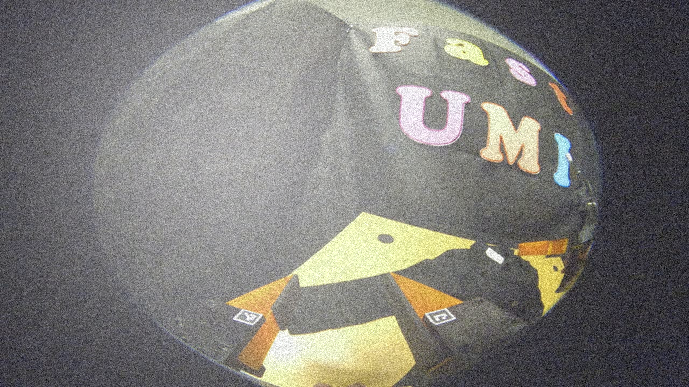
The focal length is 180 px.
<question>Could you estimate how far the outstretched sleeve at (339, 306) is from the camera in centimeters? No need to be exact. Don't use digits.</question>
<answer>Twenty-seven centimetres.</answer>
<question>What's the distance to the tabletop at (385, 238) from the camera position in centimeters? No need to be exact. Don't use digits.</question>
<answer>Fifty-three centimetres.</answer>
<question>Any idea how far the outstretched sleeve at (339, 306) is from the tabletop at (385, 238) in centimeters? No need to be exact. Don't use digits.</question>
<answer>Thirty-one centimetres.</answer>
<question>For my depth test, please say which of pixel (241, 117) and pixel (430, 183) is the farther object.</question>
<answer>Pixel (430, 183).</answer>
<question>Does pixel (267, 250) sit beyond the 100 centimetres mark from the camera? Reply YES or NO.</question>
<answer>NO.</answer>
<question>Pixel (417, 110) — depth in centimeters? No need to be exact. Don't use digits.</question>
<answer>Sixty centimetres.</answer>
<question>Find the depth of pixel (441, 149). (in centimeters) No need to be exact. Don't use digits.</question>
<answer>Sixty-one centimetres.</answer>
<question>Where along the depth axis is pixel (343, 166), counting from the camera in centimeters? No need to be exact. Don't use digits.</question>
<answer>Eighty-three centimetres.</answer>
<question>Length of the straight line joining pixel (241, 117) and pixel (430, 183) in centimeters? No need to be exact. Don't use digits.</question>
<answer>Seventy-six centimetres.</answer>
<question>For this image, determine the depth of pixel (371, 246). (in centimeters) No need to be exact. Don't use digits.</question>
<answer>Forty-eight centimetres.</answer>
